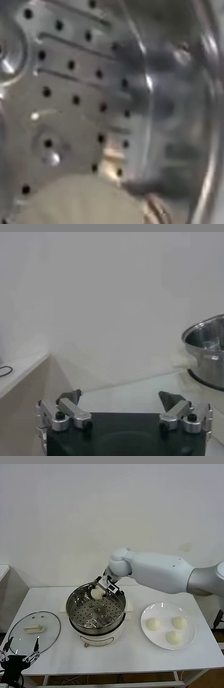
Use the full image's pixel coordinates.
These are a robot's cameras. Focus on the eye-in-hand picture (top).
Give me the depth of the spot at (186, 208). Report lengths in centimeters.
The depth is 31.1 centimeters.
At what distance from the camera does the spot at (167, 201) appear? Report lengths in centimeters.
It's about 32.4 centimeters away.
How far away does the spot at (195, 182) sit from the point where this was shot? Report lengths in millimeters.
316 millimeters.
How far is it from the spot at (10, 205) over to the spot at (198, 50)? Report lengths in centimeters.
Around 16.3 centimeters, point to point.
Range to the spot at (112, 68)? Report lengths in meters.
0.329 meters, roughly.
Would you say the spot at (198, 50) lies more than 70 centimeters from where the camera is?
No
